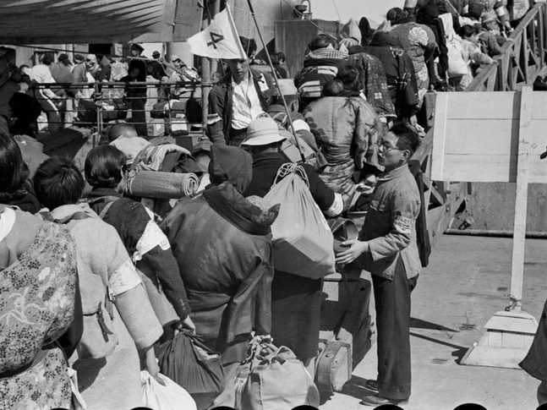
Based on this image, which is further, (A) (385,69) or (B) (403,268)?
(A) (385,69)

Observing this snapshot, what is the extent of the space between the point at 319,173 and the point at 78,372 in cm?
448

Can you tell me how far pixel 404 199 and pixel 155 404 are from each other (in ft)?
8.00

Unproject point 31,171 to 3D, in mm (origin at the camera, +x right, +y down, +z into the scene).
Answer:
(-2014, -282, 7069)

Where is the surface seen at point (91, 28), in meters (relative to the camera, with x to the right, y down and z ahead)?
(-1.80, -1.75, 8.41)

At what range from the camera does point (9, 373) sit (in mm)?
3138

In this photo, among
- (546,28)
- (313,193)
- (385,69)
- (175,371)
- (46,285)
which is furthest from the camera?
(546,28)

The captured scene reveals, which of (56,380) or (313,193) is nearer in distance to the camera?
(56,380)

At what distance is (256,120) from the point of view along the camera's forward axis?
19.7ft

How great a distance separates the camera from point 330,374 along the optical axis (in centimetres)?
603

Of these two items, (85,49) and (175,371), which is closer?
(175,371)

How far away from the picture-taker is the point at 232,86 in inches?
332

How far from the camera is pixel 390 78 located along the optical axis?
10092mm

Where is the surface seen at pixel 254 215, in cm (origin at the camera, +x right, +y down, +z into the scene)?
(-11, 6, 498)

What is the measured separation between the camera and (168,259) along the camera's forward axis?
4591 mm

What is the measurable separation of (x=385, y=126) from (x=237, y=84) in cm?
192

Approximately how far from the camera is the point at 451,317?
8649 millimetres

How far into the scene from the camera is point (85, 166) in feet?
15.3

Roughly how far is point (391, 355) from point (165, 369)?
2.07 m

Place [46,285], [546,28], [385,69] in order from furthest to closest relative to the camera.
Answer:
[546,28]
[385,69]
[46,285]

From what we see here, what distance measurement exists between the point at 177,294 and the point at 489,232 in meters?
8.99

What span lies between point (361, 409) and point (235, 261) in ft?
6.15

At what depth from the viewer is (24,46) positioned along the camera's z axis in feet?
30.9
